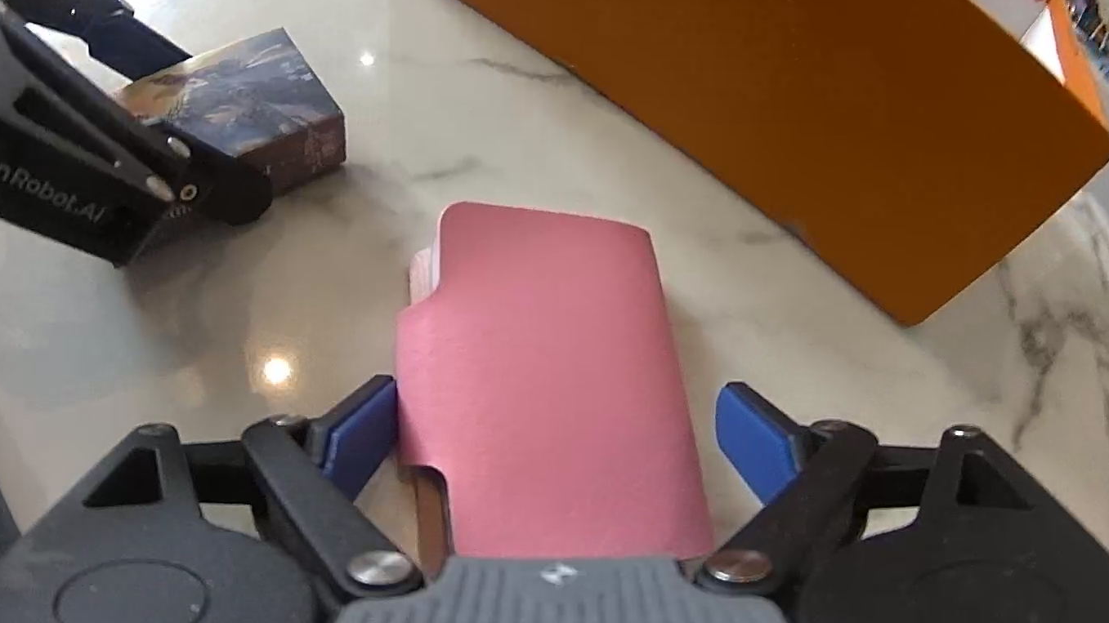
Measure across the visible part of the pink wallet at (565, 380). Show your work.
Real size: about 6.8 cm
Edge pixels: (397, 392), (682, 373)
Apparent size = sqrt((682 - 397)^2 + (392 - 373)^2) = 286 px
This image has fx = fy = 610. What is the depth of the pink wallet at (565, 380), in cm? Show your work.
Depth = focal length * real size / apparent size = 610 * 6.8 / 286 = 14.5 cm
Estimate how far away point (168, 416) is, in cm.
13.7
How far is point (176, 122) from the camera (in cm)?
15.8
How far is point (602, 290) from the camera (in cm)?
14.8
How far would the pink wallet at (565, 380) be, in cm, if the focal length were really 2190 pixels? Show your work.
Depth = focal length * real size / apparent size = 2190 * 6.8 / 286 = 52.1 cm
